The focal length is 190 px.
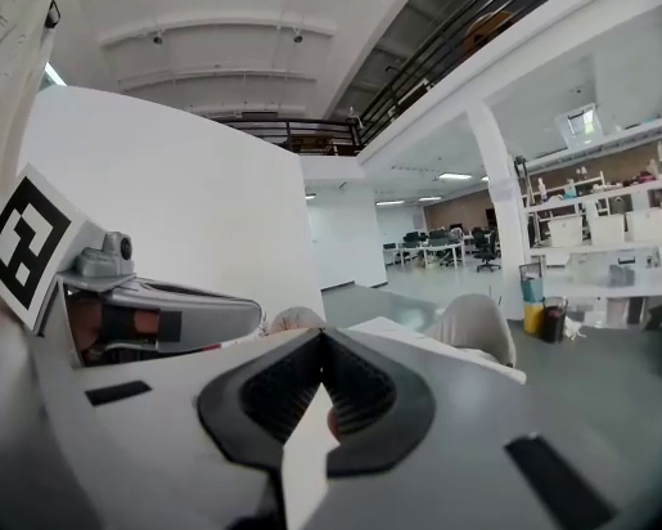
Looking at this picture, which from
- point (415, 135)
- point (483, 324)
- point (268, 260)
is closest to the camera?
point (483, 324)

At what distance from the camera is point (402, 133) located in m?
2.250

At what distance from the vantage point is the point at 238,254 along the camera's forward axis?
1312 millimetres

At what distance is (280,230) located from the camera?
1645 mm

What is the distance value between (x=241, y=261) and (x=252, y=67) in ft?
17.101

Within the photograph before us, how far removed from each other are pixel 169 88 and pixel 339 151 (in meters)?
4.812

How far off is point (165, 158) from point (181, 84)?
15.828 ft

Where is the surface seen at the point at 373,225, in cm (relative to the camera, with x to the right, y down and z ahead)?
(120.5, -108.6, 532.9)

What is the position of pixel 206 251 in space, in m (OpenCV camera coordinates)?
(-0.821, -0.070, 1.135)

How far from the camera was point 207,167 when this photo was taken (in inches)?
47.07

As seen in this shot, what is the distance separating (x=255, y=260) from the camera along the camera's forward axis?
1.406 meters

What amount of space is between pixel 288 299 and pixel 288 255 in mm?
375

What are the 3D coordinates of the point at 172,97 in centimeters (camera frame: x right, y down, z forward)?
(-418.7, -430.7, 299.0)

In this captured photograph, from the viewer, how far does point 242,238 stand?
135.2 centimetres

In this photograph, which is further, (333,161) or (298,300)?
(333,161)

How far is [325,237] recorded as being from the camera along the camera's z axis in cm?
496.2

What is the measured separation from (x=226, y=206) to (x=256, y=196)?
0.988 ft

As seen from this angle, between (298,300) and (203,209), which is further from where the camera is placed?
(298,300)

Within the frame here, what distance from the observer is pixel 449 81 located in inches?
54.34

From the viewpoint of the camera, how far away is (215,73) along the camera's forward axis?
2836mm

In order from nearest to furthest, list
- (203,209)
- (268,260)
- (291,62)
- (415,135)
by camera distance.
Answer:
(203,209) < (268,260) < (415,135) < (291,62)

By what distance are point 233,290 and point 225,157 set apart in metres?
1.082

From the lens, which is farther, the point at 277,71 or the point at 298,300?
the point at 277,71
